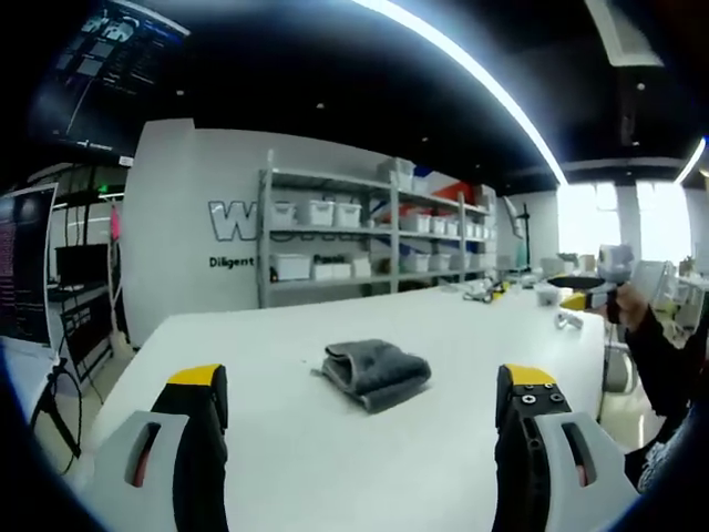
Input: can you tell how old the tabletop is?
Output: No, the photo doesn't show how old the tabletop is.
Input: Check if pixel (453, 251) is closer to camera than the grey towel at (374, 372). (Y/N)
Output: N.
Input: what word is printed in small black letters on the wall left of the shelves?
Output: Diligent
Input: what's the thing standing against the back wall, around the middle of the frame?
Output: It's a metal shelving unit holding white bins.
